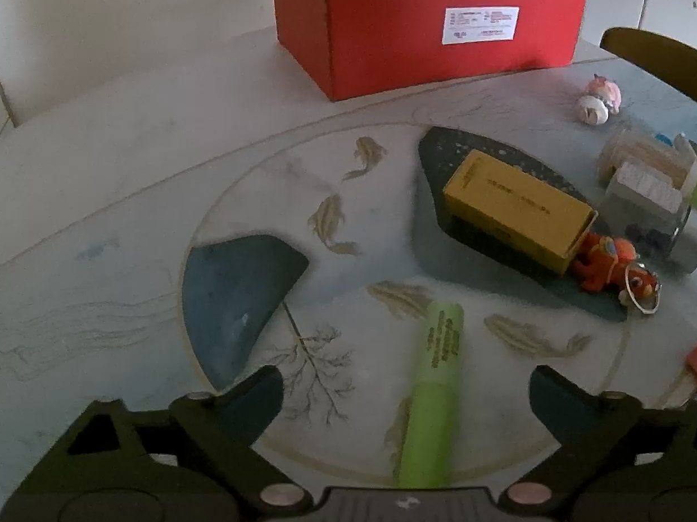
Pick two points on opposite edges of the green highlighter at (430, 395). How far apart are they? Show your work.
Real size ≈ 1.9 cm
Edges: (409, 392), (458, 400)
Size in the image = √((458 − 409)² + (400 − 392)²) = 50 px
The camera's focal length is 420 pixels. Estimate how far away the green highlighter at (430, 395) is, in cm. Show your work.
Distance = focal length × real size ÷ size in the image = 420 × 1.9 ÷ 50 = 16.0 cm
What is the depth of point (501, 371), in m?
0.175
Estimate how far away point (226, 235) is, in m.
0.223
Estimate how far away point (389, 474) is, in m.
0.145
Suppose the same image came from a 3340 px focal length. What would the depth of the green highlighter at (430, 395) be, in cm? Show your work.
Distance = focal length × real size ÷ size in the image = 3340 × 1.9 ÷ 50 = 126.9 cm
